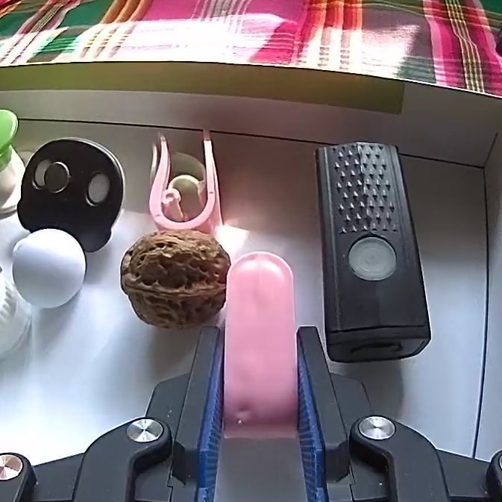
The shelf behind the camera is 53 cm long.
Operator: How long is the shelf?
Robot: The shelf is 53 cm long.
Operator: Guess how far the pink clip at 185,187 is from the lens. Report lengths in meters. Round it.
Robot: 0.15 metres
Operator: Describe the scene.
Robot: A gripper reaches into a shallow white box that holds several small items, including a walnut, a white ball and some black and pink objects. A colorful plaid cloth lies beyond the far edge of the box. Bright light falls across parts of the scene.
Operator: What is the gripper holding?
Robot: A pink oblong object with rounded ends
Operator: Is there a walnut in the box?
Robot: Yes, there is a walnut in the box.
